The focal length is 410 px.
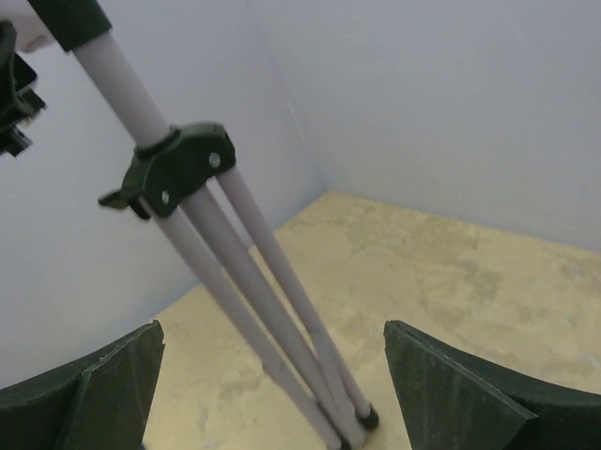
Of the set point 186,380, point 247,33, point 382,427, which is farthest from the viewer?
point 247,33

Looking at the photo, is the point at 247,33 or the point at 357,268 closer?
the point at 357,268

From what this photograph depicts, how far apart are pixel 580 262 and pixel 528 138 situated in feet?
0.494

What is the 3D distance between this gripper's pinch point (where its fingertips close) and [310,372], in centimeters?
18.0

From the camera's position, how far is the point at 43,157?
23.44 inches

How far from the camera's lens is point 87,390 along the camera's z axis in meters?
0.083

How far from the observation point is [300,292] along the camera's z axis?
299 mm

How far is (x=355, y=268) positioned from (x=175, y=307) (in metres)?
0.336

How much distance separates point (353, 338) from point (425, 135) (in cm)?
29.9

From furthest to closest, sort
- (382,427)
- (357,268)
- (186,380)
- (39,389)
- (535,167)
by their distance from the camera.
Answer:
(357,268) → (186,380) → (535,167) → (382,427) → (39,389)

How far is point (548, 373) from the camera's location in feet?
1.225

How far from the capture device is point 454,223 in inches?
24.17

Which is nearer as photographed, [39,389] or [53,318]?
[39,389]

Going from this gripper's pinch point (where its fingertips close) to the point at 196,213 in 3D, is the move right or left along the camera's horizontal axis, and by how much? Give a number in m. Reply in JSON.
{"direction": "left", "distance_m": 0.048}

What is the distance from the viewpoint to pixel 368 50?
1.892ft

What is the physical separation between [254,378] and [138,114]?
0.388 metres

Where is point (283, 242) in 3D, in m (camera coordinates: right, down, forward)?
(-0.034, 0.033, 0.763)

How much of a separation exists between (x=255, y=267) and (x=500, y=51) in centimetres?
36.1

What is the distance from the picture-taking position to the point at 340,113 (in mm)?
706

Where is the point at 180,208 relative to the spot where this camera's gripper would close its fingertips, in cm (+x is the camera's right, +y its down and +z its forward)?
(-5.6, -4.7, 7.9)

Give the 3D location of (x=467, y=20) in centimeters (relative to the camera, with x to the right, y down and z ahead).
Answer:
(17.8, -22.0, 44.6)

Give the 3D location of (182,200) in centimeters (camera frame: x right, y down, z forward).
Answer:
(-6.5, -1.4, 22.1)

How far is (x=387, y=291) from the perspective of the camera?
1.787ft

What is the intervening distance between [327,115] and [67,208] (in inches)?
18.35

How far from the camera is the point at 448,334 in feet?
1.477

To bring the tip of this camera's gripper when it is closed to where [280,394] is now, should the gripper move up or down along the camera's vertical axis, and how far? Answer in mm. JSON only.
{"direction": "down", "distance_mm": 158}

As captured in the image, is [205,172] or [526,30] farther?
[526,30]
